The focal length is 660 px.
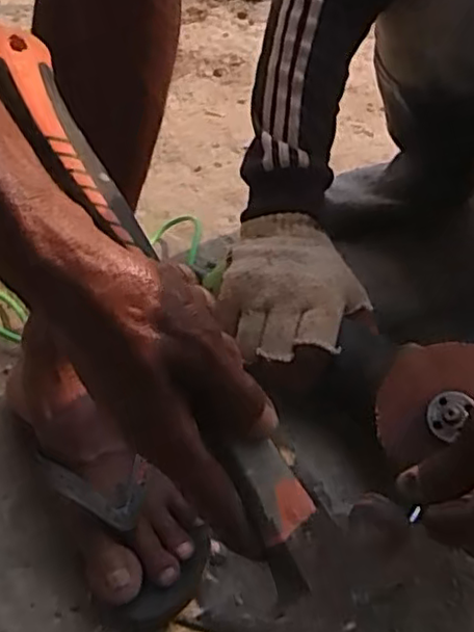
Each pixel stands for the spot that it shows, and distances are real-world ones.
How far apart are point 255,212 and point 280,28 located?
153 millimetres

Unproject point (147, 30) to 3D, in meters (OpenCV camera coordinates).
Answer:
(-0.055, -0.175, 0.384)

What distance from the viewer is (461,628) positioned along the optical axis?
0.505m

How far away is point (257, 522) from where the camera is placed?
304mm

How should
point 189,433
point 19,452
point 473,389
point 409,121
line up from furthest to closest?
point 409,121 → point 19,452 → point 473,389 → point 189,433

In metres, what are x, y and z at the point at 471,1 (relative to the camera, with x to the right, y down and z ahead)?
(0.194, -0.261, 0.538)

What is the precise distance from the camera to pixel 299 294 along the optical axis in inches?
19.23

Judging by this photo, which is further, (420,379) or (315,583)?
(420,379)

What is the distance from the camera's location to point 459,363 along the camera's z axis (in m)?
0.425

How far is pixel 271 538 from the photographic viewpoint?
0.306 m

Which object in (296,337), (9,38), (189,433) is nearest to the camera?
(189,433)

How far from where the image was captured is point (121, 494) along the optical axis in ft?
1.589

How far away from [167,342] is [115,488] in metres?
0.251

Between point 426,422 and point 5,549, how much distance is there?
30.4cm

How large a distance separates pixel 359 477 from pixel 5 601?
250 mm

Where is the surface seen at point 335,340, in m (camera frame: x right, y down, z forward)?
(0.069, 0.016, 0.483)

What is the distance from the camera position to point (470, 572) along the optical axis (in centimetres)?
54.2

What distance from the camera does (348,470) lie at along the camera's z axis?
1.514 ft

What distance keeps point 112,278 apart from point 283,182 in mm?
316

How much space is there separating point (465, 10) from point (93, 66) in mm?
330

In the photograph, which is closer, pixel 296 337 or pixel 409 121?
pixel 296 337

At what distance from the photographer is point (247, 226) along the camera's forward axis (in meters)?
0.549

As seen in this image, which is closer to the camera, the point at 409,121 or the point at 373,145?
the point at 409,121
